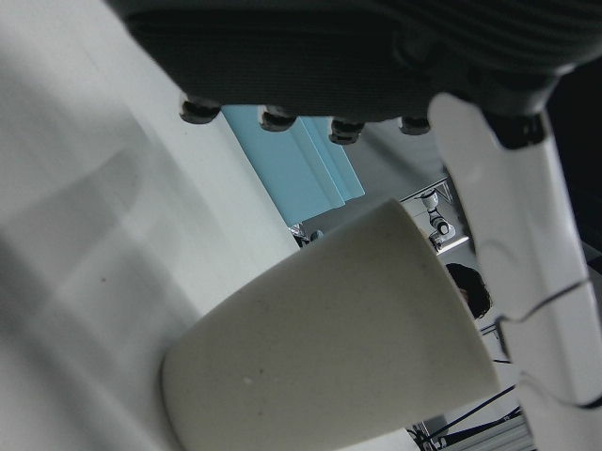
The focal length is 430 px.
**Question:** How far away does the spot at pixel column 202, row 290 sit from the point where this was shot?
1: 23.5 cm
2: 80.2 cm
3: 148.4 cm
4: 43.4 cm
**Answer:** 1

**Question:** What distance is the spot at pixel column 325, row 94 from the camera at?
1: 3.4 cm
2: 5.4 cm
3: 8.5 cm
**Answer:** 3

**Question:** Please tell me whether the spot at pixel column 58, row 355 or the spot at pixel column 125, row 267 is farther from the camera.
1: the spot at pixel column 58, row 355
2: the spot at pixel column 125, row 267
**Answer:** 2

**Question:** From the camera's point of view, is the spot at pixel column 312, row 327 more than 20 cm away?
1: No
2: Yes
**Answer:** 1

**Question:** How far is the spot at pixel column 379, row 365 from me, looking through this camera?
1: 12.9 cm
2: 4.5 cm
3: 7.6 cm
4: 22.0 cm
**Answer:** 1

**Question:** In this picture, how far from the camera is the spot at pixel column 48, row 268?
1: 13.4 cm
2: 25.9 cm
**Answer:** 1

